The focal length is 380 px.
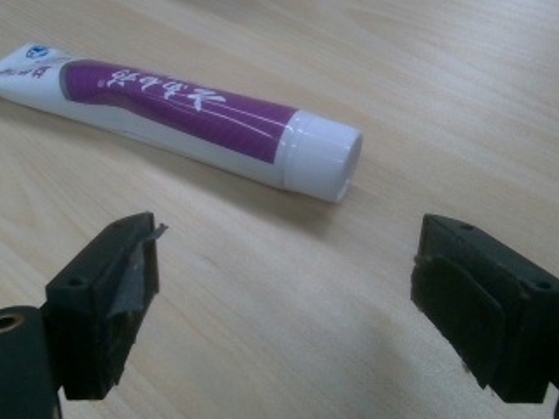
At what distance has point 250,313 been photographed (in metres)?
0.132

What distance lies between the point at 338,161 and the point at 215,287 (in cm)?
6.2

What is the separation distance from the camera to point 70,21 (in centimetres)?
22.4

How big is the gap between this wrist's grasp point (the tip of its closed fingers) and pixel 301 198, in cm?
4.5

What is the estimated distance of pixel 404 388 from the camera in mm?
120

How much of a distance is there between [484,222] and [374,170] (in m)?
0.045

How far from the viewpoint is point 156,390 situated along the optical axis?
0.120m

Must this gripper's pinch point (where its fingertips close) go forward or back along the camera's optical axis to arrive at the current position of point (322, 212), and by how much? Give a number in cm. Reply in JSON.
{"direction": "forward", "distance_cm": 4.0}

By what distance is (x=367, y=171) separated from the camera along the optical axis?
16.2 cm

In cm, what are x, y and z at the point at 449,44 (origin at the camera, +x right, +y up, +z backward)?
(8.7, 8.5, -20.1)

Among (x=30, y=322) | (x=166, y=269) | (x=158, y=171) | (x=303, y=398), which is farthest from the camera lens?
(x=158, y=171)

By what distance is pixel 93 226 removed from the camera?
15.1 centimetres

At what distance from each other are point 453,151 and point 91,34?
20.8 centimetres

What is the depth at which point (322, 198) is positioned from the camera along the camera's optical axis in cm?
13.7

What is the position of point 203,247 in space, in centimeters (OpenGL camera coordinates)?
(-3.0, -1.5, -14.5)

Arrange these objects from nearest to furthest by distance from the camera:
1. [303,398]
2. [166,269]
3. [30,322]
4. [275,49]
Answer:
[30,322], [303,398], [166,269], [275,49]

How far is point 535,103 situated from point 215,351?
17.4 centimetres

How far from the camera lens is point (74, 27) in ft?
0.726

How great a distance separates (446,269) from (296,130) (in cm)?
6.5

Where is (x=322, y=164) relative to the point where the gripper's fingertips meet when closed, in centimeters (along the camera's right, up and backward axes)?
(1.4, 2.1, -1.4)

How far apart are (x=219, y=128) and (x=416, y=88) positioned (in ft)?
0.343

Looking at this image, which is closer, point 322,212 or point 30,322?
point 30,322

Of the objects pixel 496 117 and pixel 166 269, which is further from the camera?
pixel 496 117

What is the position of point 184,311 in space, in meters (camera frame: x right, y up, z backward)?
(-0.034, -0.036, -0.133)

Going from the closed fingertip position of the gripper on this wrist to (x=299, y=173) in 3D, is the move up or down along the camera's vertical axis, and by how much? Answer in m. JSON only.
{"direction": "up", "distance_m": 0.019}

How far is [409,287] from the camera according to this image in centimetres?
13.7
